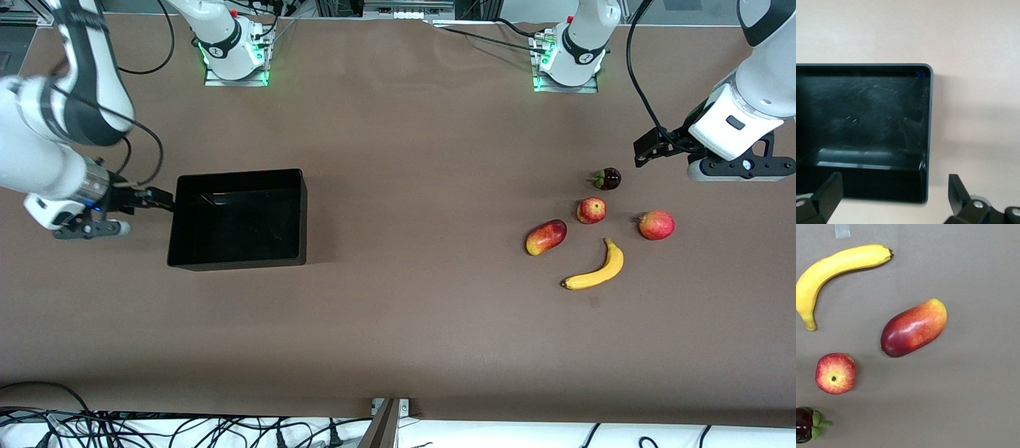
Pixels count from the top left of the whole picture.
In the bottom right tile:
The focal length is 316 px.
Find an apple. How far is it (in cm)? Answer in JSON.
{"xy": [835, 373], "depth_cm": 50.0}
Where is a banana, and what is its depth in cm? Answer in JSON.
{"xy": [831, 274], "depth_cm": 50.8}
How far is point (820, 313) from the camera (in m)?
0.549
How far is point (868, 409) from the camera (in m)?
0.575
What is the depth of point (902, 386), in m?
0.566
